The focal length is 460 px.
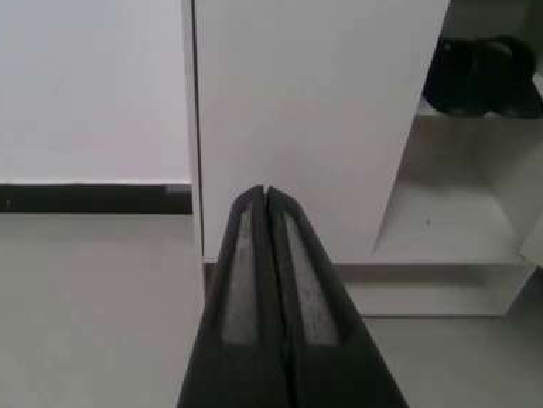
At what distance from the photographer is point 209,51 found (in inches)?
16.69

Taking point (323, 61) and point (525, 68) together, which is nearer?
point (323, 61)

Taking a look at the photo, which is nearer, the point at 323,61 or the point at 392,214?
the point at 323,61

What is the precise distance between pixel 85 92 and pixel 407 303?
60.9 cm

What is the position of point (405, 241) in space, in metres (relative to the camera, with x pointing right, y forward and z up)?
(0.190, 0.682, -0.055)

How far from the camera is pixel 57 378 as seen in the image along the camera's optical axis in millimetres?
611

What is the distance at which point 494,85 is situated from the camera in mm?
591

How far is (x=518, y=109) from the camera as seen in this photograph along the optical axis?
0.56 m

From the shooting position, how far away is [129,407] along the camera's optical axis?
1.943 ft

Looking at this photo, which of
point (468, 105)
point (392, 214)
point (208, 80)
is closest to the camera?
point (208, 80)

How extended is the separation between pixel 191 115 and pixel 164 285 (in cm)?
37.8

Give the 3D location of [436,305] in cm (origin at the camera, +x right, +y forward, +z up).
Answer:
(26.0, 75.3, -16.1)

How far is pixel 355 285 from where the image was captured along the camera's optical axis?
29.49 inches

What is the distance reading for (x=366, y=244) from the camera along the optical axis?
2.041 feet

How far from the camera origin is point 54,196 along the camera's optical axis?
823 millimetres

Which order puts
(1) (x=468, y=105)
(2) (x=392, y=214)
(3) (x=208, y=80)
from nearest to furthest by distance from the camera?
(3) (x=208, y=80)
(1) (x=468, y=105)
(2) (x=392, y=214)

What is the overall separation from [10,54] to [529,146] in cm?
76.1

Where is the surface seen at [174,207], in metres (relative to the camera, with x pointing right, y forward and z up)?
(-0.184, 0.862, -0.007)

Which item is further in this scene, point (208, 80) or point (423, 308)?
point (423, 308)

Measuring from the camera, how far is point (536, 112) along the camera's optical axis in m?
0.56

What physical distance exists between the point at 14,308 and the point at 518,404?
2.479 feet

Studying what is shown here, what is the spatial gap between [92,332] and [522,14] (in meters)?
0.78
